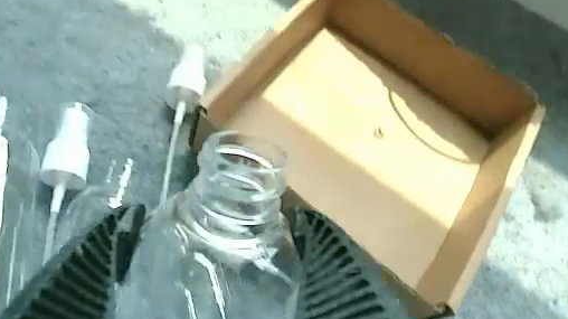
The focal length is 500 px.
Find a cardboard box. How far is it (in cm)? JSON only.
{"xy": [405, 135], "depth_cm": 32.5}
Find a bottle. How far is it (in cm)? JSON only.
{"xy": [206, 299], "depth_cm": 11.5}
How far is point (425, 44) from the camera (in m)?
0.338
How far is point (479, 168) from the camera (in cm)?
32.2
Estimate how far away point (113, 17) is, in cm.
33.2
